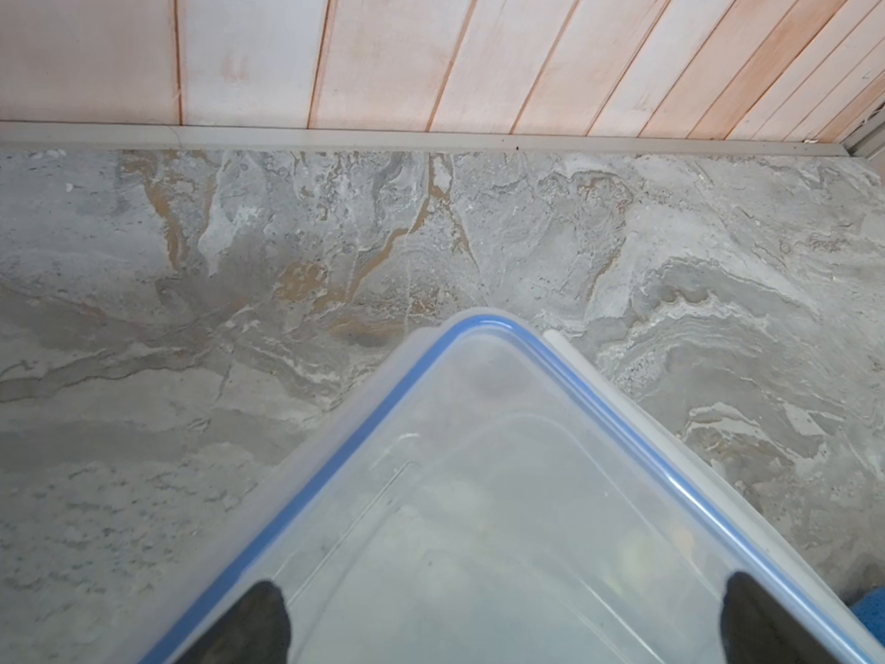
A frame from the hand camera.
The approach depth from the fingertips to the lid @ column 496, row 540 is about 8.7 cm.
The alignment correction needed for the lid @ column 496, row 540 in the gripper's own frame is 0.4 cm left and 8.9 cm down.
